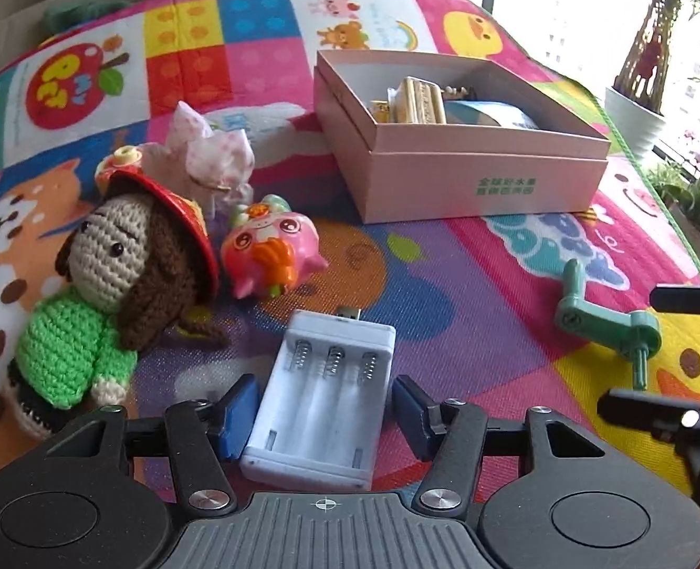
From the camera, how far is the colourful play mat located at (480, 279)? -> roughly 22.1 cm
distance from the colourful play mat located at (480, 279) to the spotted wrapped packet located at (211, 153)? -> roughly 16.9 cm
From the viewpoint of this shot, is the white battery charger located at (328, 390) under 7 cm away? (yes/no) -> no
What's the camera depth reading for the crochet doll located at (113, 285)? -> roughly 13.8 cm
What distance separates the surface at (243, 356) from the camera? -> roughly 17.4 cm
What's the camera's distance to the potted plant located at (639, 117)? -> roughly 111.3 cm
